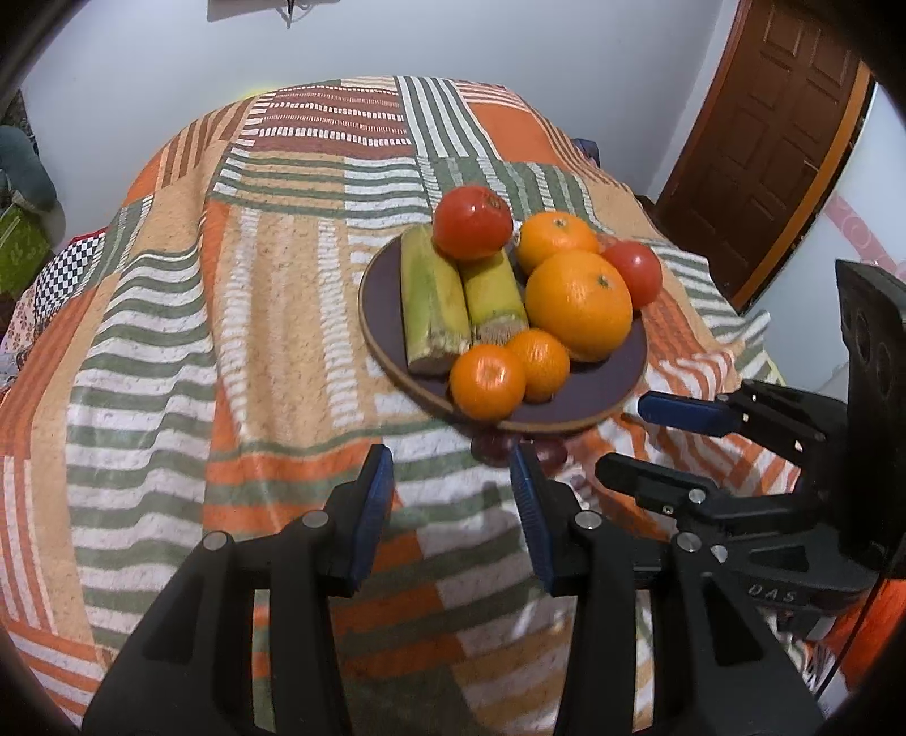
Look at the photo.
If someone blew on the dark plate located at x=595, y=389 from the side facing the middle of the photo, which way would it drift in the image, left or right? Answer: right
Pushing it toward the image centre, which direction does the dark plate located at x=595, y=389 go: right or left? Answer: left
